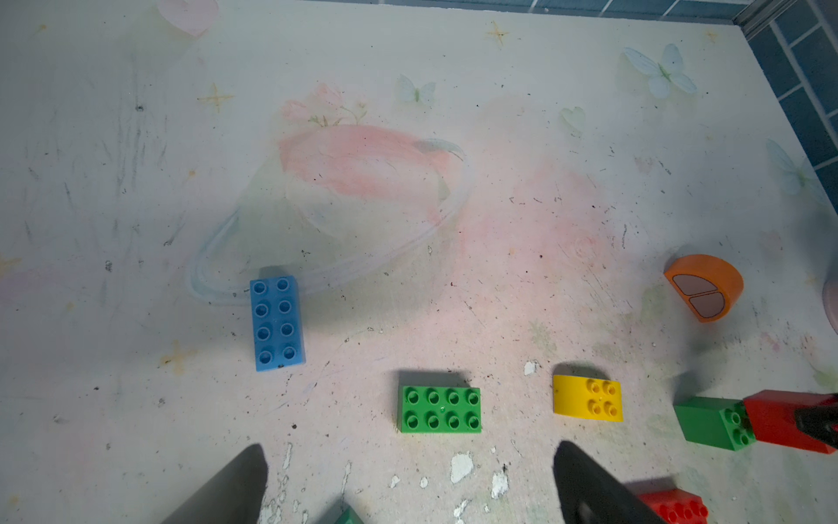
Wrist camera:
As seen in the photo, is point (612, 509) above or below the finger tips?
Below.
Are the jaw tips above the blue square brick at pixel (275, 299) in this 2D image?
No.
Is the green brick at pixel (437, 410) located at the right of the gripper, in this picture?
Yes.
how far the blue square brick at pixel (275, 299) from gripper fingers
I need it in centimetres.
About 16.4 cm.
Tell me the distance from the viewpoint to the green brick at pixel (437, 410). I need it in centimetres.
About 22.4 cm.
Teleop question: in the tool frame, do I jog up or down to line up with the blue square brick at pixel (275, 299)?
Down.
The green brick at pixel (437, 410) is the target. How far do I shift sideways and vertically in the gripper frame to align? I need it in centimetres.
Right: 2.1 cm and down: 9.6 cm.
